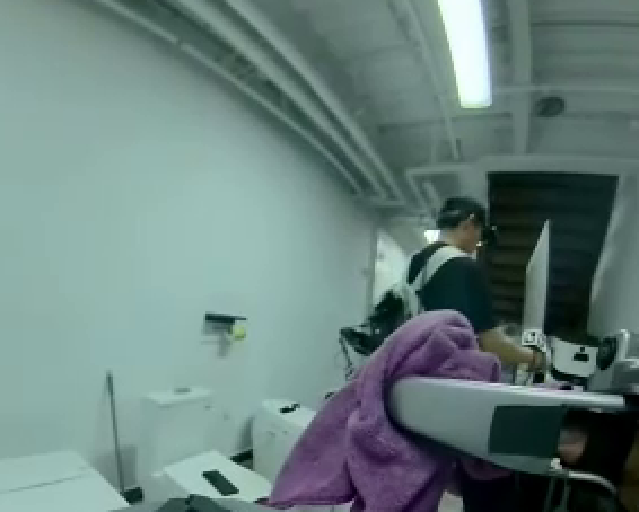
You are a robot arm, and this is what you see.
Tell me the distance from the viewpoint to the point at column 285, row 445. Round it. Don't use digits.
Two hundred four centimetres
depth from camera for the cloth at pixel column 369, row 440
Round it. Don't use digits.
Fifteen centimetres
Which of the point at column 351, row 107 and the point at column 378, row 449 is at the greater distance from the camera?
The point at column 351, row 107
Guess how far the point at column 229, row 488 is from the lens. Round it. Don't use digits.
One hundred fourteen centimetres
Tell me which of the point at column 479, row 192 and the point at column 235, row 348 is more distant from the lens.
The point at column 479, row 192
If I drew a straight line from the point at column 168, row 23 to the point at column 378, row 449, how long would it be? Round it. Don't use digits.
Two hundred twenty-four centimetres
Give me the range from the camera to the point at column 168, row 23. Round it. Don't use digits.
One hundred sixty-nine centimetres
